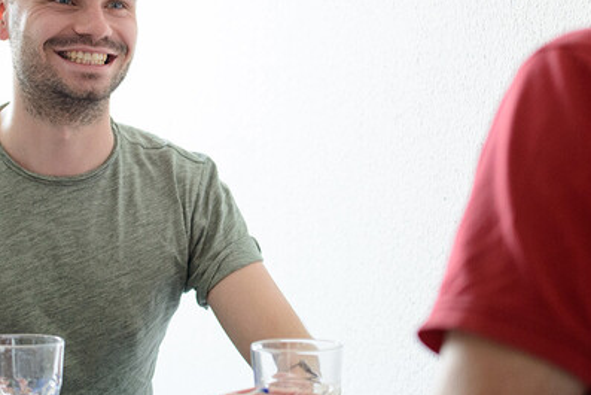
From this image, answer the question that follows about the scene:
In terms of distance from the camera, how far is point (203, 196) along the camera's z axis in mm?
1753

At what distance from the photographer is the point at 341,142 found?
1926mm

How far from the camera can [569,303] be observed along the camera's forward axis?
59 cm

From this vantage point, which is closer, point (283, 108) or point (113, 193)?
point (113, 193)

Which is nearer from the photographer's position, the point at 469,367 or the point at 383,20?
the point at 469,367

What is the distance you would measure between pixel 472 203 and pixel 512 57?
3.11ft

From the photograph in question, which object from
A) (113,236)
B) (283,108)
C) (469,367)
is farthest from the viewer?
(283,108)

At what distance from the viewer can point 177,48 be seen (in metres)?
2.54

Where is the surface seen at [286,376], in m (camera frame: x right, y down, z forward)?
(-0.01, 0.17, 1.18)

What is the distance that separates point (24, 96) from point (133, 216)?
24 centimetres

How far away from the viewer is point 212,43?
238 cm

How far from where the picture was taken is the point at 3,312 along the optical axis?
162 centimetres

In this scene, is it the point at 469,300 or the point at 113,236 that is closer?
the point at 469,300

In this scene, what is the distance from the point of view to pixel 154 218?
171 centimetres

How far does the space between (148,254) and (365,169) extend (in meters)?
0.38

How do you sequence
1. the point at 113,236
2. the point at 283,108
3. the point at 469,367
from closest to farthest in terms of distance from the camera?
the point at 469,367 < the point at 113,236 < the point at 283,108

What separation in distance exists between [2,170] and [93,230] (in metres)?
0.15

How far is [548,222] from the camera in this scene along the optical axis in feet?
1.93

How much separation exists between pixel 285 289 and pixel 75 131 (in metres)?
0.59

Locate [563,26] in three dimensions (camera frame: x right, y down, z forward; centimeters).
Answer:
(32, -20, 146)

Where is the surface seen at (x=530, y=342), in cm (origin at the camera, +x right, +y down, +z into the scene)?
(11, 7, 58)

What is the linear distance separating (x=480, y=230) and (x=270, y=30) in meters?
1.57

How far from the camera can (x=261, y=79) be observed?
2.19 meters
